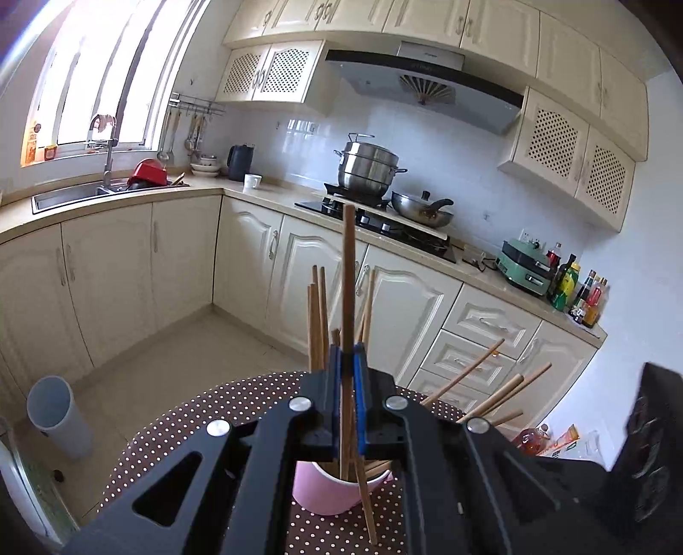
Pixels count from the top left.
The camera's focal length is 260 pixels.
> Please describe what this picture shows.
A black gripper holds an upright wooden stick above a pink container of similar sticks on a round, polka-dotted table in a kitchen with cream cabinets.
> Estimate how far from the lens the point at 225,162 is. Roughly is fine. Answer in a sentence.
The point at 225,162 appears at a camera distance of 66 in.
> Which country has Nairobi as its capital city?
Nairobi is the capital city of Kenya.
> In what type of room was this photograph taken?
It was taken in a kitchen.
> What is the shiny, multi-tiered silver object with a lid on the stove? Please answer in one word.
Steamer
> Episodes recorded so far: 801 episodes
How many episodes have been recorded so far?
801 episodes
